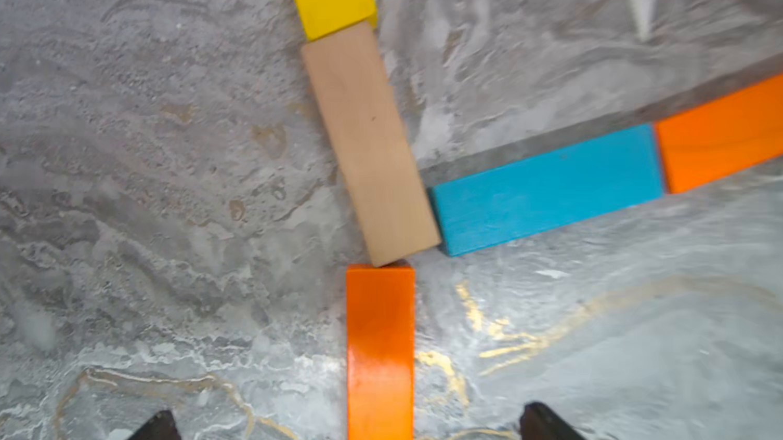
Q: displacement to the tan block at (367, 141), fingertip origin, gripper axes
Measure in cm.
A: Relative to the jaws and in their own frame, the tan block at (367, 141) is 0.7 cm to the right, 5.2 cm up and 7.4 cm forward.
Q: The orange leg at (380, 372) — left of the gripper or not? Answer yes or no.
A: no
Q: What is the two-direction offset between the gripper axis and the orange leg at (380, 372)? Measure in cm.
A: In the end effector's frame, pointing the fingers straight at the orange leg at (380, 372) calls for a shift of 1.2 cm to the right and 3.1 cm down.
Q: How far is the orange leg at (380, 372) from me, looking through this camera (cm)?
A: From the viewpoint of this photo, the orange leg at (380, 372) is 14.6 cm away.
